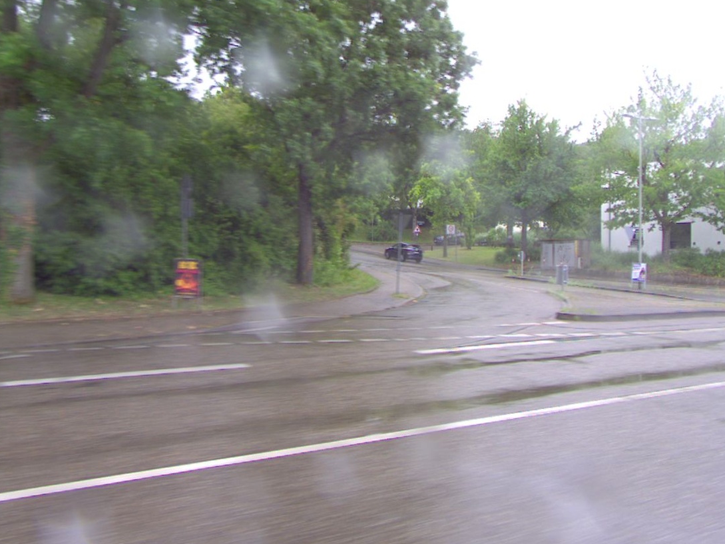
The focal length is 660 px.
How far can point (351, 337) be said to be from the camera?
1101 centimetres

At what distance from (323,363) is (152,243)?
1065 cm

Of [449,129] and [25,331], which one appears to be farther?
[449,129]

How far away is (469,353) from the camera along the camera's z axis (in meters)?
9.86

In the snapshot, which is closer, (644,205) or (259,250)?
(259,250)

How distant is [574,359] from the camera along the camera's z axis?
30.8ft

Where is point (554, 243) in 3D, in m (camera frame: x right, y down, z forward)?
(14.59, -2.14, 52.38)

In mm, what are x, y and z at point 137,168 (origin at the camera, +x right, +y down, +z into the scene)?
(-6272, -2754, 17623)

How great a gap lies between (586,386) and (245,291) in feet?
43.0

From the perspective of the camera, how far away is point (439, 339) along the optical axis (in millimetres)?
11320

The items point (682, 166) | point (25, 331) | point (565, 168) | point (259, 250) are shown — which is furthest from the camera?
point (565, 168)

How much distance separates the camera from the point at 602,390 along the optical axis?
7367 mm

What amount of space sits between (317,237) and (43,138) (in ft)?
49.6

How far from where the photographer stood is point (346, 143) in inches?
879

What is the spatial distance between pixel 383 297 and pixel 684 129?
33.4 metres

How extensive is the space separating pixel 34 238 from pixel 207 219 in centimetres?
620

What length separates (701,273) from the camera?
45.1 meters

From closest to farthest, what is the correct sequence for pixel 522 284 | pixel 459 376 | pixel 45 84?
pixel 459 376 < pixel 45 84 < pixel 522 284

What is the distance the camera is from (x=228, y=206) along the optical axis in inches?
844

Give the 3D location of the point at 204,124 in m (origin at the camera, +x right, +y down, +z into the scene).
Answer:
(-6.21, -5.55, 24.94)

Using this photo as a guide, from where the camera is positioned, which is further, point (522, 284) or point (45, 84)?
point (522, 284)

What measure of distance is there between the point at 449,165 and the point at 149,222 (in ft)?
155

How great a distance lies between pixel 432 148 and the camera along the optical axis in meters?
22.9
